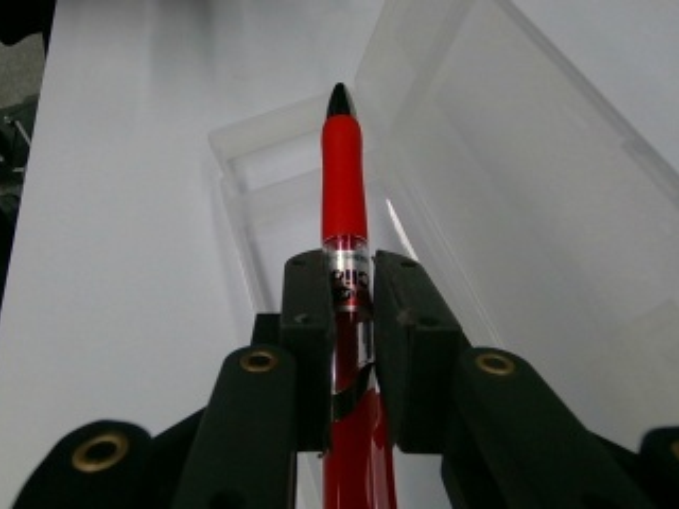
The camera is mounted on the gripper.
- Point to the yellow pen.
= yellow pen not found
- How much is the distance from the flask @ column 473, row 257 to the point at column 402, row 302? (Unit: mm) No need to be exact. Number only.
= not in frame
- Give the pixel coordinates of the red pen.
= column 344, row 213
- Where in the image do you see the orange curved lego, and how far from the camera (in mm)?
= orange curved lego not found
